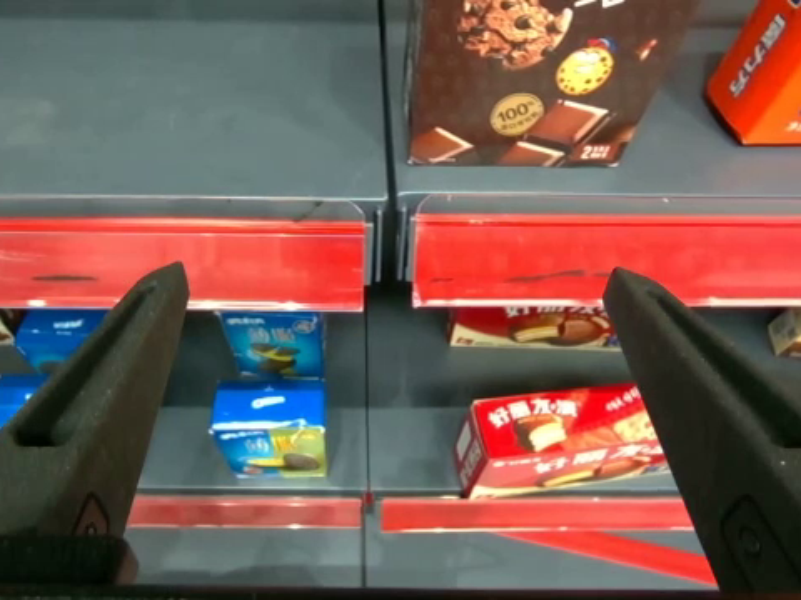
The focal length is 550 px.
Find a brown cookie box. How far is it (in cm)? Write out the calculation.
Position in the image: (473, 82)
Endpoints: (408, 83), (658, 83)
Span in pixels = 658 − 408 = 250 px
Real span ≈ 9.0 cm
Depth = focal length × real span / span in pixels = 550 × 9.0 / 250 = 19.8 cm
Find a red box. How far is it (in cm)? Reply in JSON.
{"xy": [543, 440], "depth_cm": 48.1}
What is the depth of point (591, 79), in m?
0.195
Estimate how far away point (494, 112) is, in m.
0.207
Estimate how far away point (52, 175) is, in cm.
23.0
